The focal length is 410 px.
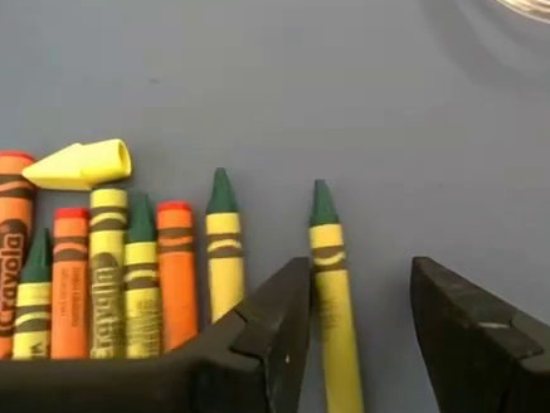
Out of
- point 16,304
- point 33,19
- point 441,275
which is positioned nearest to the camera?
point 441,275

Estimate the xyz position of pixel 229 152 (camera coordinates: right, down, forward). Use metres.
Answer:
(-0.013, -0.016, 0.123)

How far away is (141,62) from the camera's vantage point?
131 millimetres

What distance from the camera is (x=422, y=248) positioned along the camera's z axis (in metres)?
0.112

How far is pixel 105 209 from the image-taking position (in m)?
0.114

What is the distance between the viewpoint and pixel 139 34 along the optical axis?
13.3cm

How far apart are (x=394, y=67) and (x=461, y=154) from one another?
0.112ft

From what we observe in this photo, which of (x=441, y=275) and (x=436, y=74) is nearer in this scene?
(x=441, y=275)

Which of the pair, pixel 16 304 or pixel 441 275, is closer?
pixel 441 275

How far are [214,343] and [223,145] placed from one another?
2.78 inches

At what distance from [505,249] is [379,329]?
4.3cm

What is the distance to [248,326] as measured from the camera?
6.9cm

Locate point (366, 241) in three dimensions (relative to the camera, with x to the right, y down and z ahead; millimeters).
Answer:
(26, 10, 114)

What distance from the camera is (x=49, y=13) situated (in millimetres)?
137

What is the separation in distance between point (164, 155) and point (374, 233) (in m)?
0.065

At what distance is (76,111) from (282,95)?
0.061 metres

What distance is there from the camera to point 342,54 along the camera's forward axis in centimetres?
12.7

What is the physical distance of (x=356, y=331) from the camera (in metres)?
0.109

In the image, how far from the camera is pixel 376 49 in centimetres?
12.7

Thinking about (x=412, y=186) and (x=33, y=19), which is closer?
(x=412, y=186)

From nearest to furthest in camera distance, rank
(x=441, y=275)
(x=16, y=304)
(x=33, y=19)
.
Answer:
(x=441, y=275) → (x=16, y=304) → (x=33, y=19)

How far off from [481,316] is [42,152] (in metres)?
0.123

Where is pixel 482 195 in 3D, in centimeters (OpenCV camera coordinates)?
(6.1, -0.3, 11.4)
